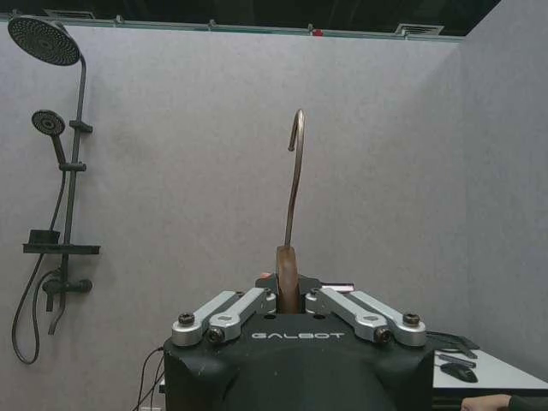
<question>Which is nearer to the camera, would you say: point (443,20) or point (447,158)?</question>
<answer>point (447,158)</answer>
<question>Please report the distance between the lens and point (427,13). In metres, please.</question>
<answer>about 3.54 m</answer>
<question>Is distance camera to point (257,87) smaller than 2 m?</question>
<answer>yes</answer>
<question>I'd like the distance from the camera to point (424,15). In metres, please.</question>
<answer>about 3.57 m</answer>
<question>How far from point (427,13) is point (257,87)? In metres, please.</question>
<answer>about 3.01 m</answer>
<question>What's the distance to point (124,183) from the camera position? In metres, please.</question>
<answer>about 1.53 m</answer>
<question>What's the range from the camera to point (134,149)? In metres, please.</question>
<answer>about 1.55 m</answer>
